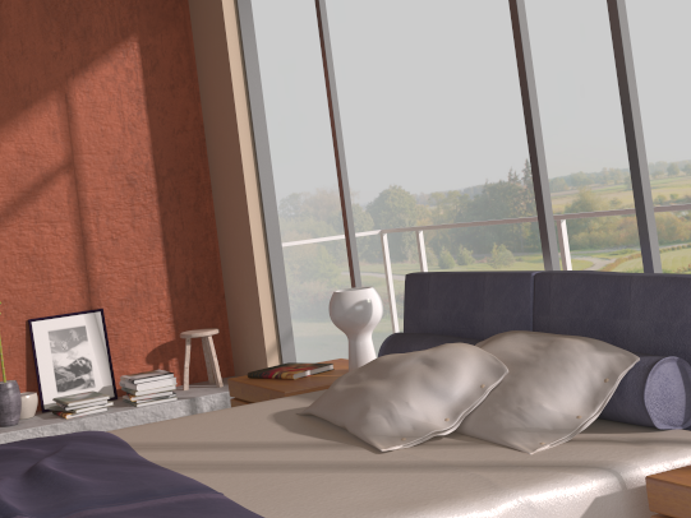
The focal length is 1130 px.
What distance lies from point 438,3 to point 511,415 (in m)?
20.9

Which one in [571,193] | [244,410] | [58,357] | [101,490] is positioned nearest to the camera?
[101,490]

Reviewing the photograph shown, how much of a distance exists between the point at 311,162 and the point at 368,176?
128 centimetres

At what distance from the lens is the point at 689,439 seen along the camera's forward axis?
9.53 ft

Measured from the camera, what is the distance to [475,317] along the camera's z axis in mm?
4025

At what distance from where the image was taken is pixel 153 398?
21.3ft

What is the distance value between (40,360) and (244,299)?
1.28 metres

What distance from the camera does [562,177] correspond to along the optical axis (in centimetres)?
2290

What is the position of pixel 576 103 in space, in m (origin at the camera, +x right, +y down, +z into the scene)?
(4.56, -3.09, 22.73)

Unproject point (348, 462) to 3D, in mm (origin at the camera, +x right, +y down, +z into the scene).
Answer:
(4, 538, 3058)

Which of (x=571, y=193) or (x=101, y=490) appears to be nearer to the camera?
(x=101, y=490)

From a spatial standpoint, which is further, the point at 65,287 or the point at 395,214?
the point at 395,214

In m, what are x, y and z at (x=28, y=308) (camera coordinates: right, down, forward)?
(-1.89, 0.30, 6.67)

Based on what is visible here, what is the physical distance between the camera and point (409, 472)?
9.42ft

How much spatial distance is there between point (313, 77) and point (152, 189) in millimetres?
17193

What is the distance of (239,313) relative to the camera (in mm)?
7043

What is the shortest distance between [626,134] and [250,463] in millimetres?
1737

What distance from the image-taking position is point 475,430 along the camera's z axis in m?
3.17

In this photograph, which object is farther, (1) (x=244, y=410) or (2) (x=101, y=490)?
(1) (x=244, y=410)

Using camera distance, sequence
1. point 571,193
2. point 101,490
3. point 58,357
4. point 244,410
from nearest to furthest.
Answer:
1. point 101,490
2. point 244,410
3. point 58,357
4. point 571,193

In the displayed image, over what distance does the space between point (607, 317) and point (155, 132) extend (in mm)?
4245

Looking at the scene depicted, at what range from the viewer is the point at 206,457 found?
333 centimetres

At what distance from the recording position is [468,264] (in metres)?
23.4
